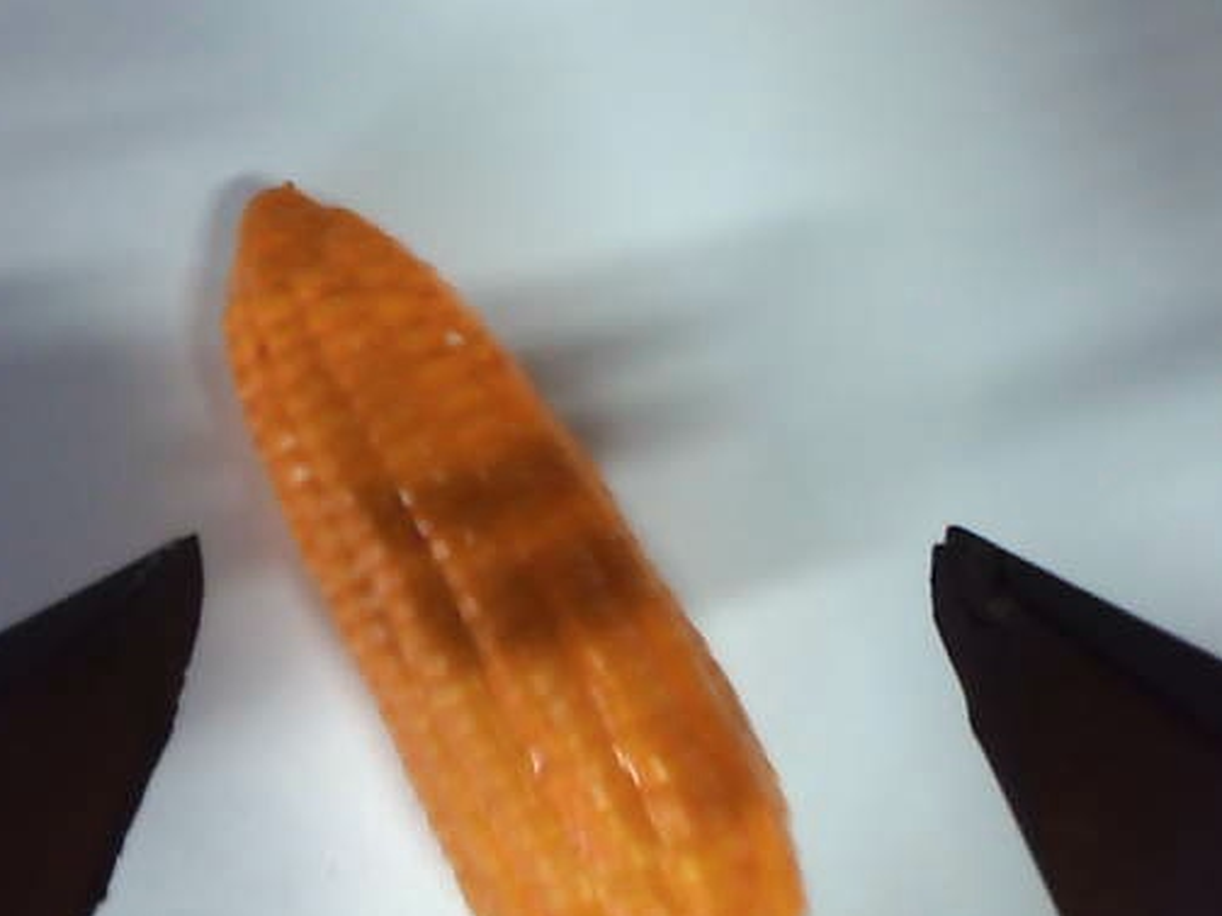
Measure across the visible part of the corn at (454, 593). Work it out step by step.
True span ≈ 4.2 cm
Endpoints: (348, 644), (617, 516)
Span in the image = √((617 - 348)² + (644 - 516)²) = 298 px
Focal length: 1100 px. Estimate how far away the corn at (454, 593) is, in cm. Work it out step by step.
Depth = focal length · true span / span in the image = 1100 · 4.2 / 298 = 15.5 cm
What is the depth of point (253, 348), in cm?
16.0
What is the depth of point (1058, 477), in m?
0.242
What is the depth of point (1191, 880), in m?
0.065
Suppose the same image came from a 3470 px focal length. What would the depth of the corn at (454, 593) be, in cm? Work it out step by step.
Depth = focal length · true span / span in the image = 3470 · 4.2 / 298 = 48.9 cm
